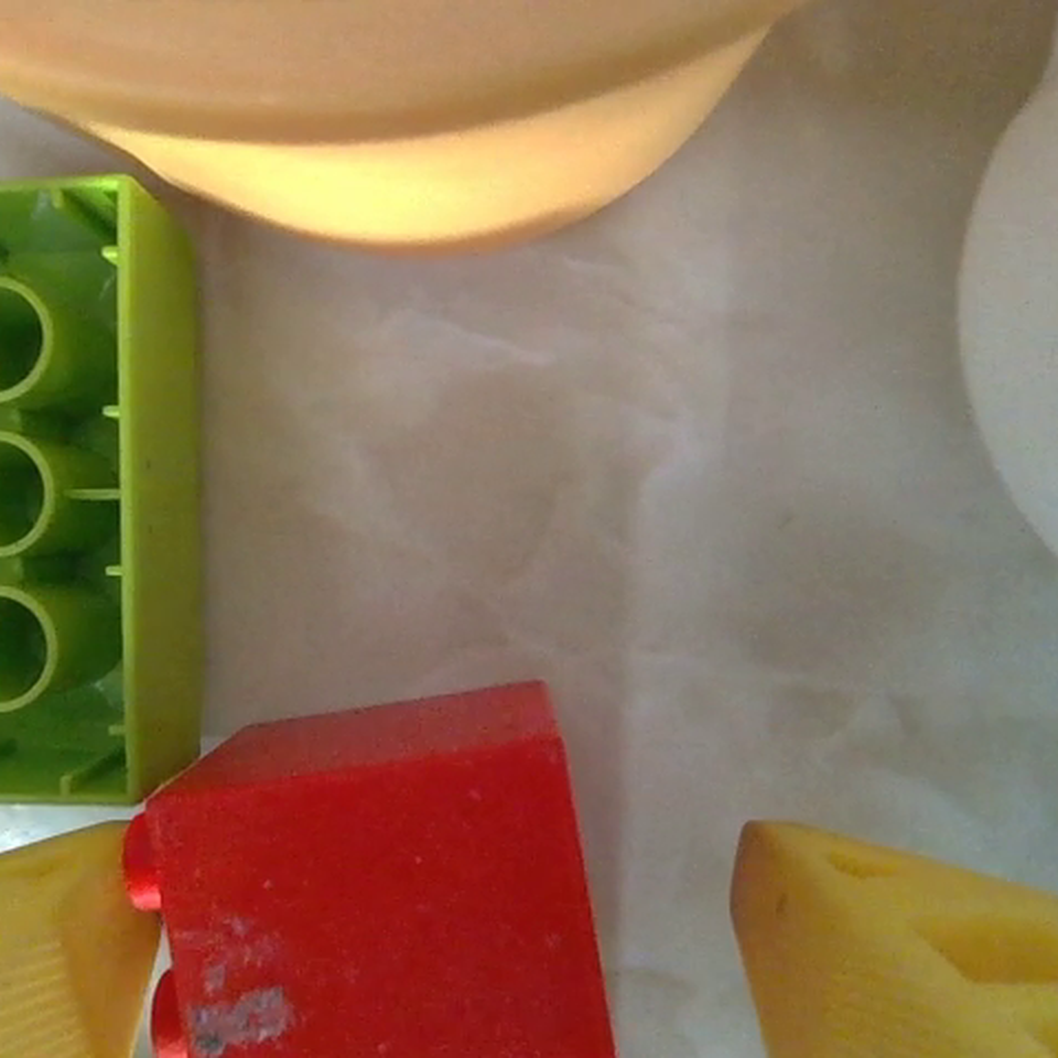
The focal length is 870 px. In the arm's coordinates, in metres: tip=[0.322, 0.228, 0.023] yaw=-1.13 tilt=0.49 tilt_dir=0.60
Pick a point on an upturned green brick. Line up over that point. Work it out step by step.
Upturned green brick: pixel (14, 486)
Going straight down, the gripper lands at: (449, 865)
Gap right in the image ≈ -0.050 m
Gap up in the image ≈ 0.041 m
Image right, in the arm's axes = (cos(yaw), sin(yaw)) = (cos(-1.13), sin(-1.13)) = (0.427, -0.904)
Image up, in the arm's axes = (-sin(yaw), cos(yaw)) = (0.904, 0.427)
Move = gap right · image right + gap up · image up = -0.050 · (0.427, -0.904) + 0.041 · (0.904, 0.427) = (0.016, 0.063) m
New position = tip + move = (0.322, 0.228) + (0.016, 0.063) = (0.338, 0.291) m
Distance to move = √(0.016² + 0.063²) = 0.065 m
Lined up to begin with (within 0.02 m)? 0.065 ≥ 0.02, so no
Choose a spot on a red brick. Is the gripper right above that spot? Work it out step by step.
Red brick: pixel (366, 880)
Going straight down, the gripper lands at: (449, 865)
Gap right in the image ≈ -0.006 m
Gap up in the image ≈ 0.004 m
Image right, in the arm's axes = (cos(yaw), sin(yaw)) = (cos(-1.13), sin(-1.13)) = (0.427, -0.904)
Image up, in the arm's axes = (-sin(yaw), cos(yaw)) = (0.904, 0.427)
Move = gap right · image right + gap up · image up = -0.006 · (0.427, -0.904) + 0.004 · (0.904, 0.427) = (0.001, 0.007) m
New position = tip + move = (0.322, 0.228) + (0.001, 0.007) = (0.323, 0.235) m
Distance to move = √(0.001² + 0.007²) = 0.007 m
Lined up (within 0.02 m)? 0.007 < 0.02, so yes
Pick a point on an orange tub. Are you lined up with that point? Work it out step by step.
Orange tub: pixel (400, 89)
Going straight down, the gripper lands at: (449, 865)
Gap right in the image ≈ 0.002 m
Gap up in the image ≈ 0.056 m
Image right, in the arm's axes = (cos(yaw), sin(yaw)) = (cos(-1.13), sin(-1.13)) = (0.427, -0.904)
Image up, in the arm's axes = (-sin(yaw), cos(yaw)) = (0.904, 0.427)
Move = gap right · image right + gap up · image up = 0.002 · (0.427, -0.904) + 0.056 · (0.904, 0.427) = (0.051, 0.022) m
New position = tip + move = (0.322, 0.228) + (0.051, 0.022) = (0.373, 0.250) m
Distance to move = √(0.051² + 0.022²) = 0.056 m
Lined up (within 0.02 m)? 0.056 ≥ 0.02, so no
